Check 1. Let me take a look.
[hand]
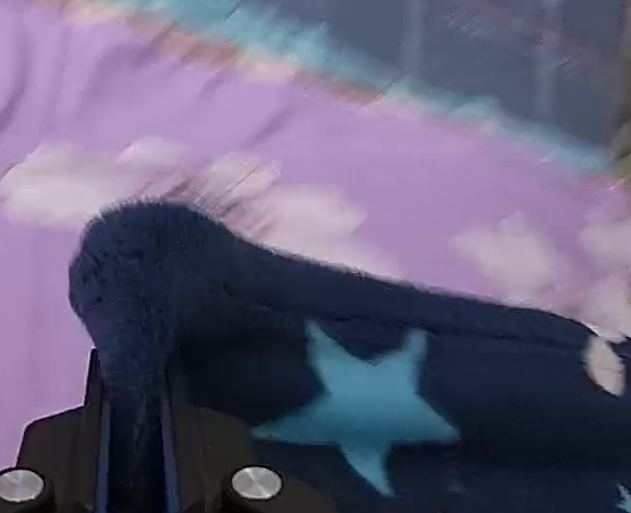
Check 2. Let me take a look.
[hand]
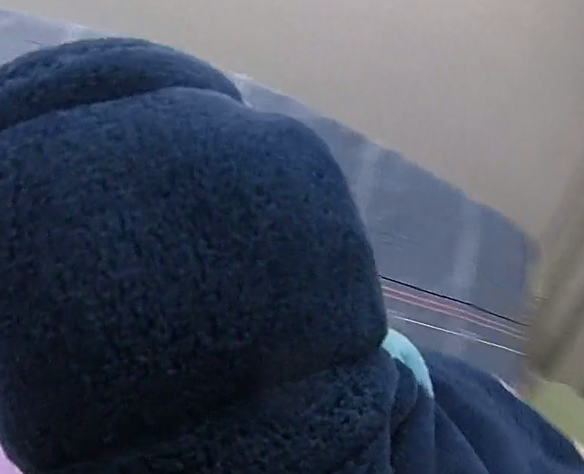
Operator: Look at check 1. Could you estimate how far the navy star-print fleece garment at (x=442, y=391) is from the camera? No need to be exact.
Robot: 16 cm
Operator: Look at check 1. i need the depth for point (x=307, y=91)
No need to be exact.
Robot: 66 cm
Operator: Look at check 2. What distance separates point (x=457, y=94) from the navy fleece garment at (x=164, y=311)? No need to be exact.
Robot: 121 cm
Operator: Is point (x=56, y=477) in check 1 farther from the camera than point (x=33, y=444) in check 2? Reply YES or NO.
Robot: YES
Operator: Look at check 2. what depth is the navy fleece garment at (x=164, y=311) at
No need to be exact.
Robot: 6 cm
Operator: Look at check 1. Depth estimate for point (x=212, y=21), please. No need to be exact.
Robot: 67 cm
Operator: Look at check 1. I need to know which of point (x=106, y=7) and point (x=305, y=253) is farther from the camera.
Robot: Point (x=106, y=7)
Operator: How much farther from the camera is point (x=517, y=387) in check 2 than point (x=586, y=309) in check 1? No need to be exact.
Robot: 49 cm
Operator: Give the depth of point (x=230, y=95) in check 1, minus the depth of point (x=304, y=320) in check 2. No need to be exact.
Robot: 51 cm
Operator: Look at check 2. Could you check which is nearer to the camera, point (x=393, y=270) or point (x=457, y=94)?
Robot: Point (x=393, y=270)
